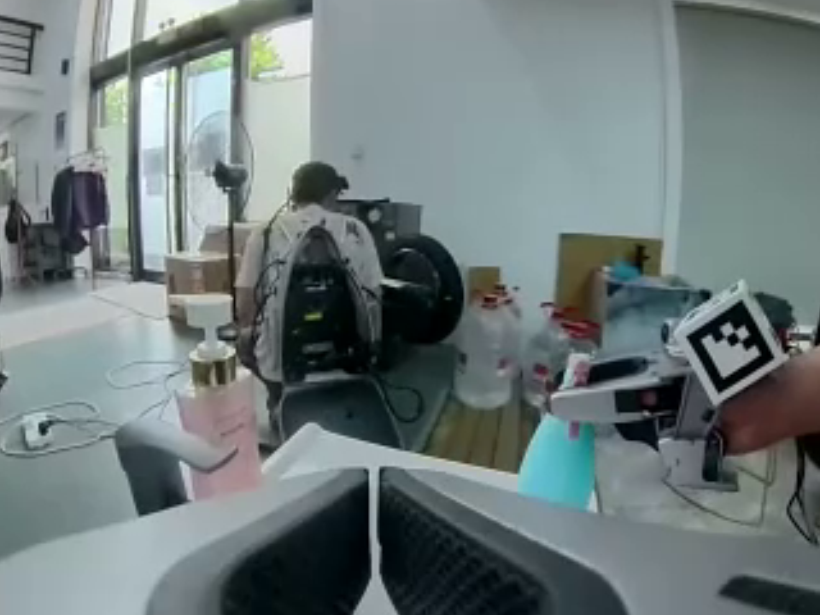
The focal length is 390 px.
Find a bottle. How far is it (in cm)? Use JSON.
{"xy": [216, 408], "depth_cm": 30.5}
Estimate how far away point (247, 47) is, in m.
3.280
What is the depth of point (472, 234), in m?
2.571
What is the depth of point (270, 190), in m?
3.417
